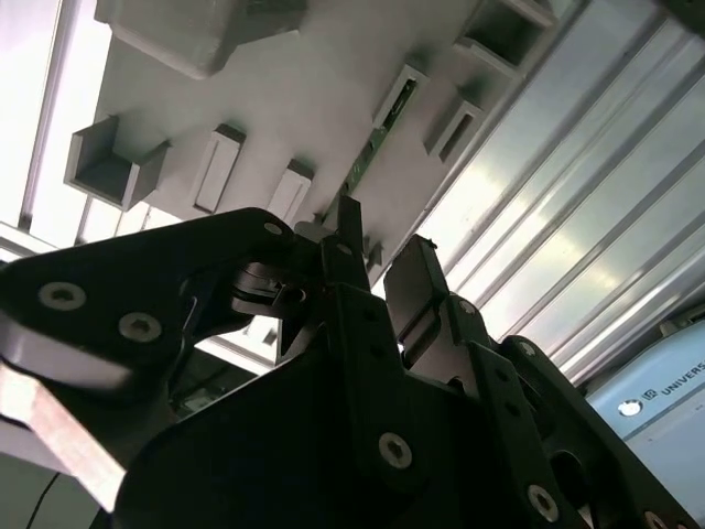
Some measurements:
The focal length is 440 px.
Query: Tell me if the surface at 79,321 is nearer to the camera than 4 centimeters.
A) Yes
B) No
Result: B)
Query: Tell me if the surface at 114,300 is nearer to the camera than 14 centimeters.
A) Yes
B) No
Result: A)
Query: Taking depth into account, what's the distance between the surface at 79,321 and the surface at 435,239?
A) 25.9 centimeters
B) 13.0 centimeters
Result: A)
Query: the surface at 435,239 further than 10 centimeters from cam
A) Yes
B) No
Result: A)
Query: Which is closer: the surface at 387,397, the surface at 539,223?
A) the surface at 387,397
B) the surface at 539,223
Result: A)
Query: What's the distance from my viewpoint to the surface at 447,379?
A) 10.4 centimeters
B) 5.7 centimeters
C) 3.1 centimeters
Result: A)
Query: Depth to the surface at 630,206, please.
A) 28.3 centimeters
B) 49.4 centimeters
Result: A)
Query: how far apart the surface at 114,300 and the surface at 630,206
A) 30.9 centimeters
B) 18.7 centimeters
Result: A)
